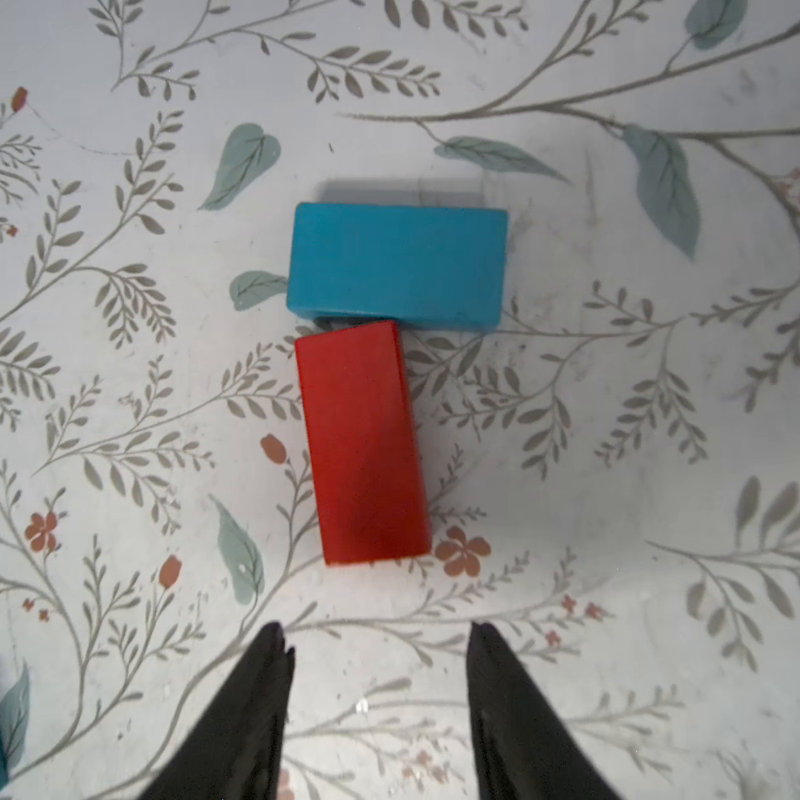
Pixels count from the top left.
* **the red block located at (368,479) grip opening:** 0.03 meters.
* **the red block located at (368,479) distance from lens:** 0.12 meters.
* **the light-blue block located at (395,262) length:** 0.06 meters.
* **lens-to-light-blue block located at (395,262) distance:** 0.12 meters.
